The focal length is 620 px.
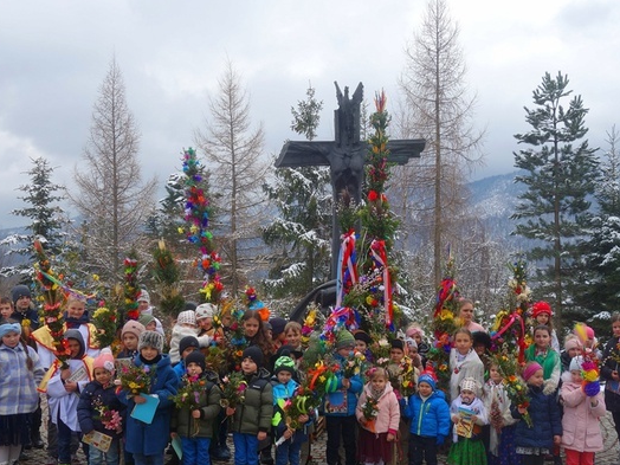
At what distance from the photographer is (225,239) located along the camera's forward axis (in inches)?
839

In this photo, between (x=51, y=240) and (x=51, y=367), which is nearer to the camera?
(x=51, y=367)

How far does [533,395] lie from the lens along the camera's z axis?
6.53 metres

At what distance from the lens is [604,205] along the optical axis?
2681 centimetres

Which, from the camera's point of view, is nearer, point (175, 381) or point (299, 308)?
point (175, 381)

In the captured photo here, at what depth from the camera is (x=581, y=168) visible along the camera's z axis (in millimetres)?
26726

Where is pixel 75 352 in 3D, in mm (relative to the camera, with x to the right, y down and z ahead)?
(-2628, 1337, 6877)

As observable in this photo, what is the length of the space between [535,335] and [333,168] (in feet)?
13.4

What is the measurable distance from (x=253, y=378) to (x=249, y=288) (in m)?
1.35

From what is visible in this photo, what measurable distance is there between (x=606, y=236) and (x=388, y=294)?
21297mm

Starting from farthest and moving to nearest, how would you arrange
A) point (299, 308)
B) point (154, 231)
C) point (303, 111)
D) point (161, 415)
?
point (154, 231), point (303, 111), point (299, 308), point (161, 415)

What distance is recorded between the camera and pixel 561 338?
26.3m

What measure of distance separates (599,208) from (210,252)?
2380cm

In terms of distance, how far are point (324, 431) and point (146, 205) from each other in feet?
58.7

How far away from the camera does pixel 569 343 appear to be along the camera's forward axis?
22.4 feet

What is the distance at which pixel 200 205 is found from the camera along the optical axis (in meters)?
8.22

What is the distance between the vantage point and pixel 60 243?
2651 centimetres

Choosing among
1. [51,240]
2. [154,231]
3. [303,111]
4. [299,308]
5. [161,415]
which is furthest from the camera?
[154,231]

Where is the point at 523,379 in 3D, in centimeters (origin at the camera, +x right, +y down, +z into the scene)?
(228, 157, 660)

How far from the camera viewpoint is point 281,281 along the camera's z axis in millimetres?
20549

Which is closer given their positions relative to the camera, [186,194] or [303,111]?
[186,194]

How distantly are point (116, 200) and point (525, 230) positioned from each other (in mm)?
16891

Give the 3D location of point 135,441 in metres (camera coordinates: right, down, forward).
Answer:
(-1.74, 2.09, 6.09)
